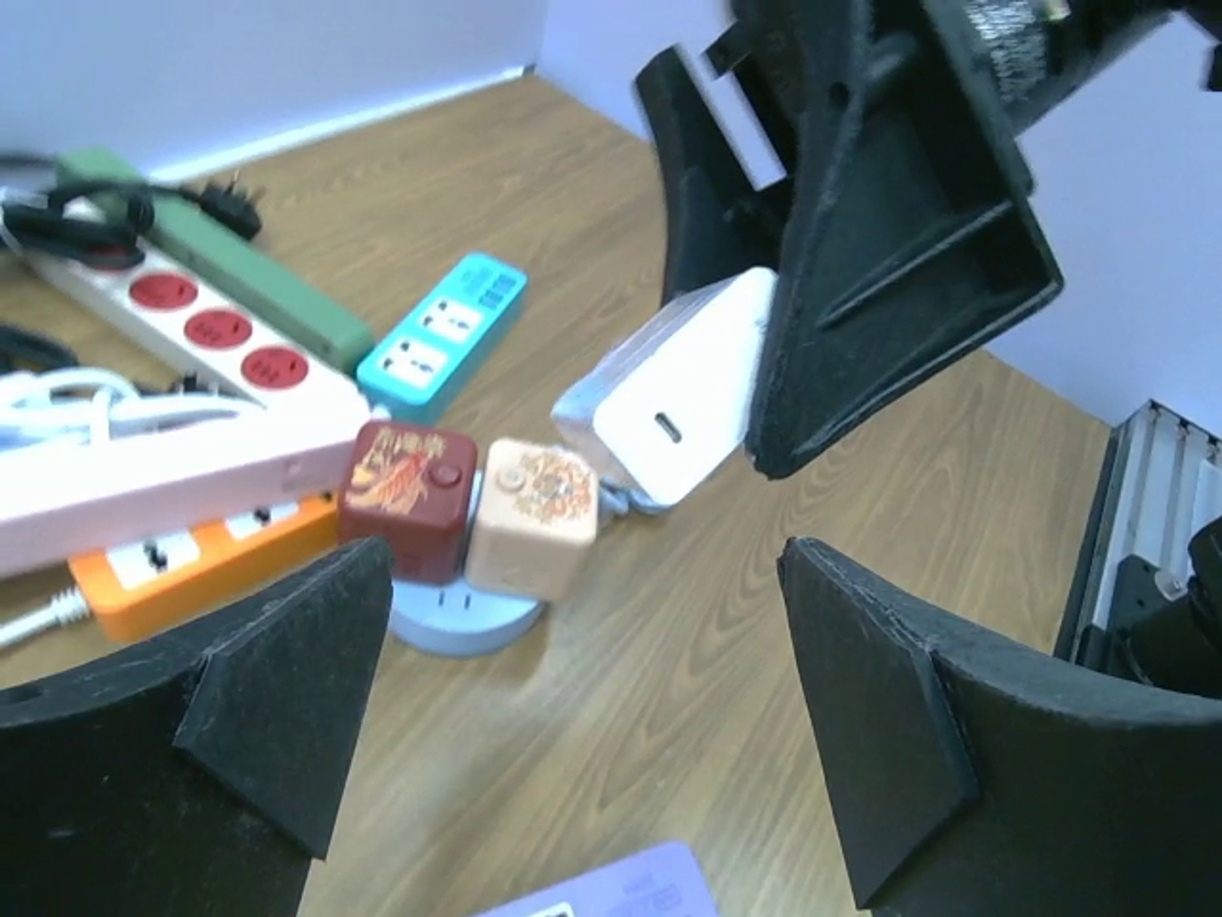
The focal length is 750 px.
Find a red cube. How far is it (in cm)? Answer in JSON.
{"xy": [405, 495], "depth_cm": 33.3}
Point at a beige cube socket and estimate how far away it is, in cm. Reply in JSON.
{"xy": [537, 516], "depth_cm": 34.3}
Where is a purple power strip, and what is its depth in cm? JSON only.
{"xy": [655, 883], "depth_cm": 30.9}
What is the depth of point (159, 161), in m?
0.56
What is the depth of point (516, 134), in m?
0.74
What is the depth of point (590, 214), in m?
0.68
